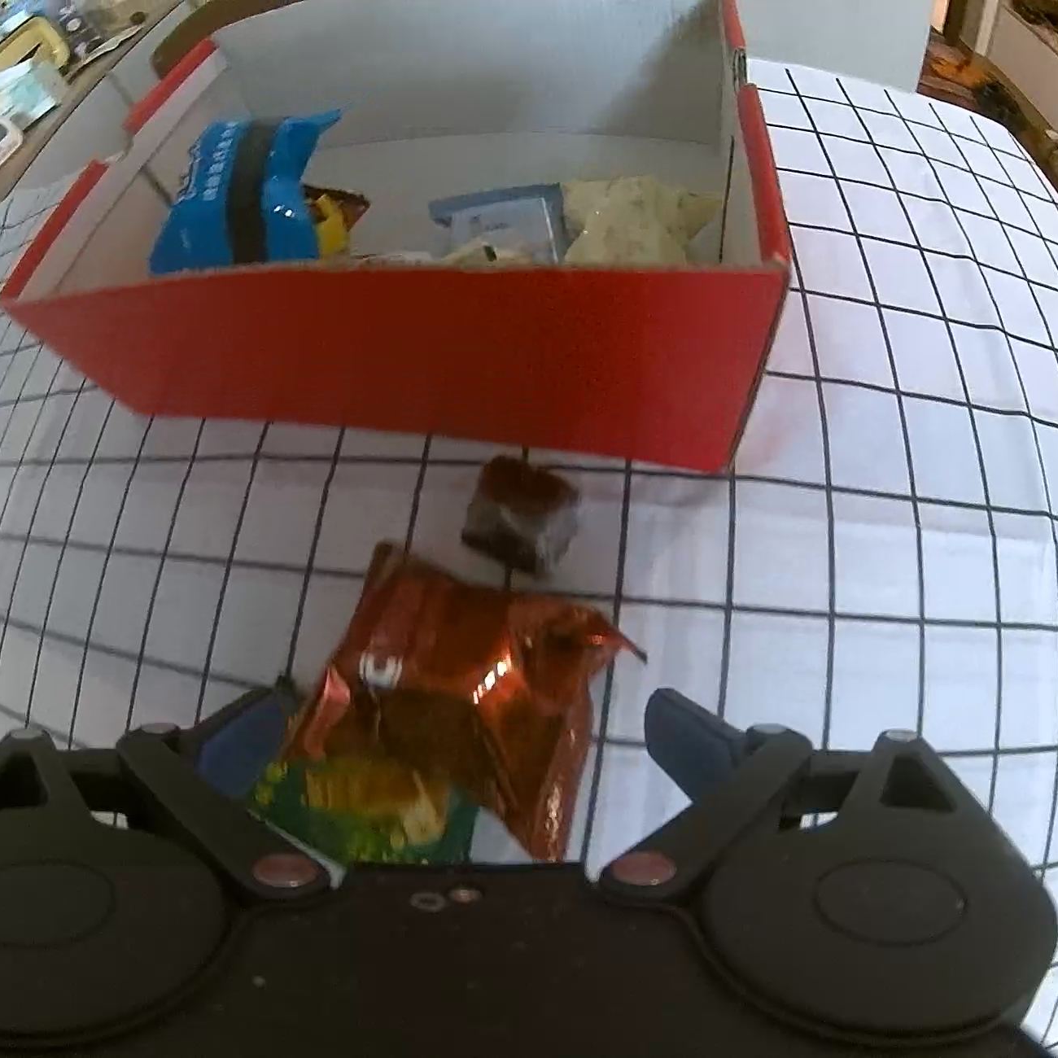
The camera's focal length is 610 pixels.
### which one closer to camera, the foil packet at x=473, y=692 or the blue packet at x=253, y=196?
A: the blue packet B: the foil packet
B

### dist the red box at x=400, y=359 to the blue packet at x=253, y=196?
A: 9.0 cm B: 15.2 cm
A

### Give your best guess for how wide the dark snack is.
A: 14.9 cm B: 3.5 cm C: 7.2 cm D: 30.8 cm
B

